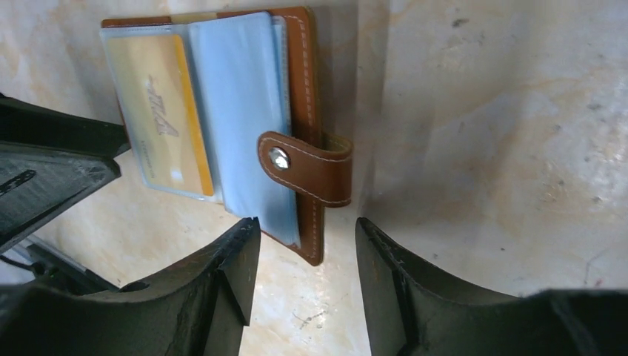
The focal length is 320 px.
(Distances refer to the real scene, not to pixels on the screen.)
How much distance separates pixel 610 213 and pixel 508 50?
0.202ft

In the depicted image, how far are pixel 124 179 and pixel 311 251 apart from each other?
190mm

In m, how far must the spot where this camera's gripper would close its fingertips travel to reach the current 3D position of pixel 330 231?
0.020

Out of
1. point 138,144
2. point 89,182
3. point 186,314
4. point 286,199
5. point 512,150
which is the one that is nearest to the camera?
point 186,314

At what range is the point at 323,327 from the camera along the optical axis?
0.649 ft

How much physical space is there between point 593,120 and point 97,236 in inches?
15.67

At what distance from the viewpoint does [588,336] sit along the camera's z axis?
0.031 metres

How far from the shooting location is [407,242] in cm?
14.3

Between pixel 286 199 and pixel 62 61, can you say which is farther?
pixel 62 61

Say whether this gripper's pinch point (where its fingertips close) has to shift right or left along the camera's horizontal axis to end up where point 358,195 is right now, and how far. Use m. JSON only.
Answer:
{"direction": "right", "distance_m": 0.024}

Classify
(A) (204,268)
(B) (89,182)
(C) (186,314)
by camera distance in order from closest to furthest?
(C) (186,314)
(A) (204,268)
(B) (89,182)

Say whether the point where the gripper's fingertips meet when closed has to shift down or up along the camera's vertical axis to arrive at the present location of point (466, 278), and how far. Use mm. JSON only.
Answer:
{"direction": "down", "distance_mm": 21}

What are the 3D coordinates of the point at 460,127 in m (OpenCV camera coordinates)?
(0.052, -0.019, 0.114)

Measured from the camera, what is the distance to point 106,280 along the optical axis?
1.211ft

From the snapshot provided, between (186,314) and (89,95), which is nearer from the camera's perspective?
(186,314)

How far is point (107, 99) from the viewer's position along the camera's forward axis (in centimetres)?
22.2

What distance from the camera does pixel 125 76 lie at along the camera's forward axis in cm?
17.4

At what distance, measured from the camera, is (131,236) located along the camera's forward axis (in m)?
0.288

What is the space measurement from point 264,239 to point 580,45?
0.543 feet

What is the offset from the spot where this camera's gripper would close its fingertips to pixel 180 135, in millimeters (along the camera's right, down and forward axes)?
(-68, -45, 23)

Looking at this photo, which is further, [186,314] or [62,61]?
[62,61]

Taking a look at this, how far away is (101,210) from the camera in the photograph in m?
0.300

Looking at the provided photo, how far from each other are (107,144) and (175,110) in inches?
3.01

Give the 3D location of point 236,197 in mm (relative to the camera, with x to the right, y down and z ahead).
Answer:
(-39, 9, 161)

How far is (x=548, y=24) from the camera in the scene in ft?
0.299

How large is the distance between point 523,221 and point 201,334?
112 mm

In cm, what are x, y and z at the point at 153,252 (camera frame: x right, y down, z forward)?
(-14.0, 6.3, 27.8)
